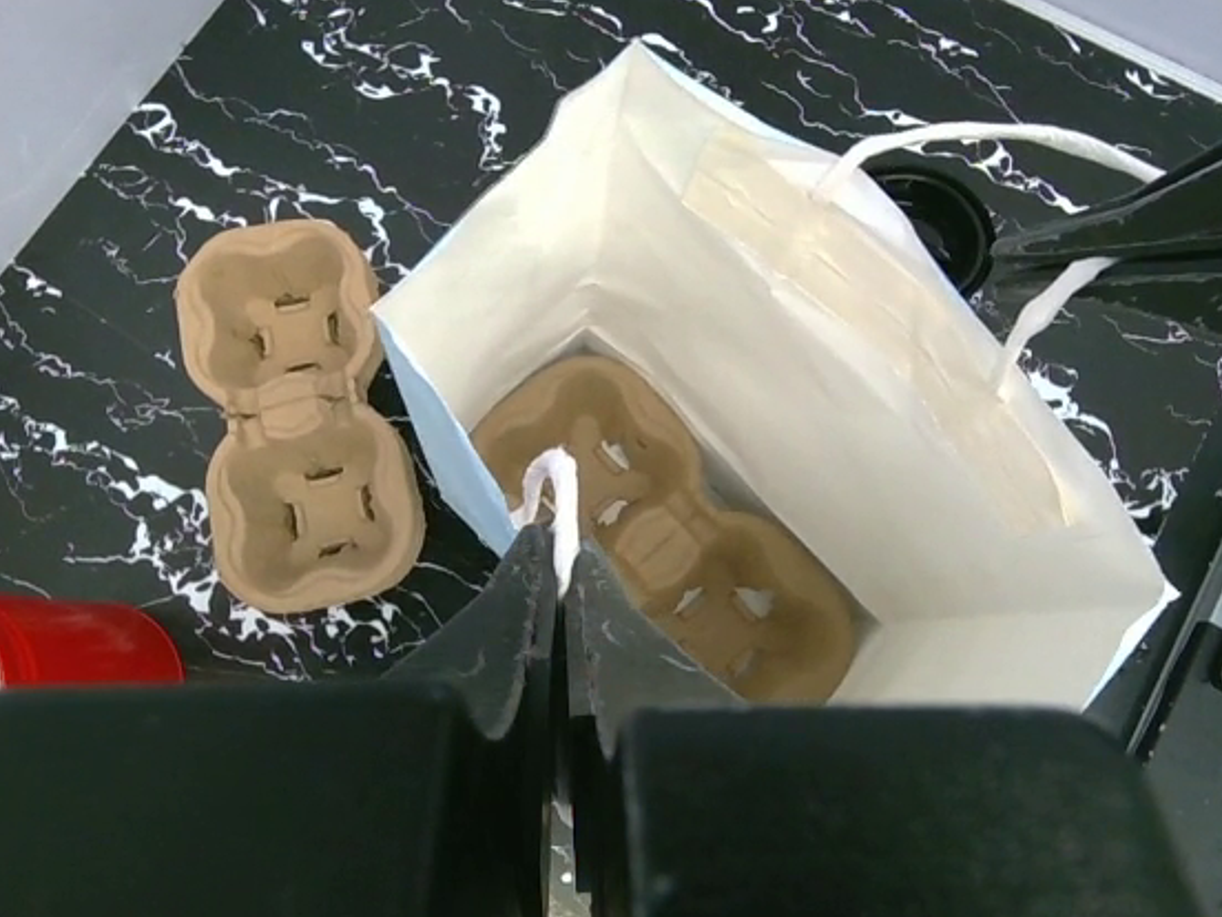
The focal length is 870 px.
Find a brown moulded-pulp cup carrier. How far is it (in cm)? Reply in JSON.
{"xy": [313, 492], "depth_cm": 49.4}
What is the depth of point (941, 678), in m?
0.318
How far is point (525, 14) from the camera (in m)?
0.594
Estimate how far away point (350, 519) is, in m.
0.491
